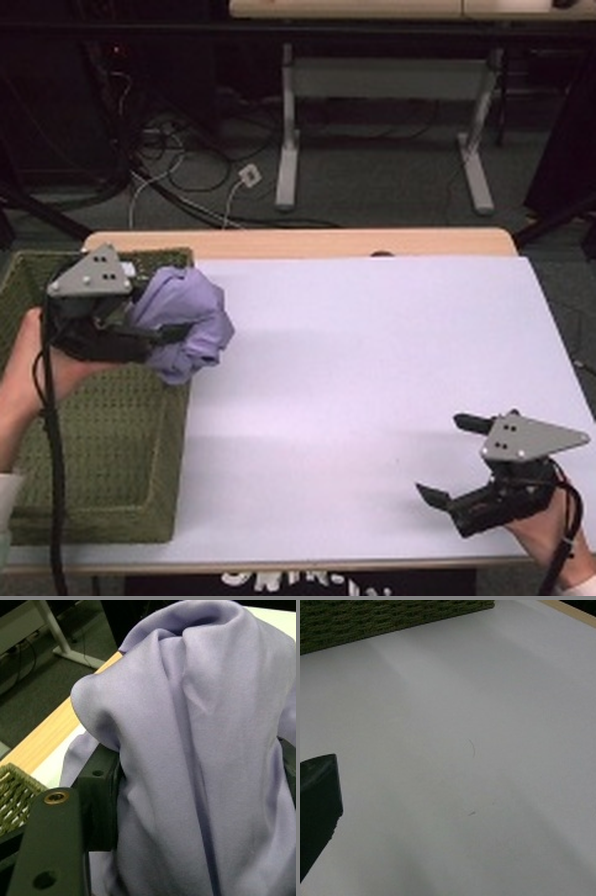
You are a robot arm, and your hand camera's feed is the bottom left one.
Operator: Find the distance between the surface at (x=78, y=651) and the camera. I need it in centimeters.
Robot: I'd estimate 192.5 centimeters.
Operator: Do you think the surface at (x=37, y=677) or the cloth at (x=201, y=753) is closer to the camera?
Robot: The cloth at (x=201, y=753) is in front.
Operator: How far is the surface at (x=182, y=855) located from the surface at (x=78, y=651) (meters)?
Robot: About 2.044 meters apart.
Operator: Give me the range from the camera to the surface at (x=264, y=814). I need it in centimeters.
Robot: About 7.3 centimeters.
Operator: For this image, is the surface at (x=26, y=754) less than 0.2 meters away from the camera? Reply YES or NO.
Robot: NO.
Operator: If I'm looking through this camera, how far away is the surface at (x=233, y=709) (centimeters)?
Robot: I'd estimate 7.4 centimeters.
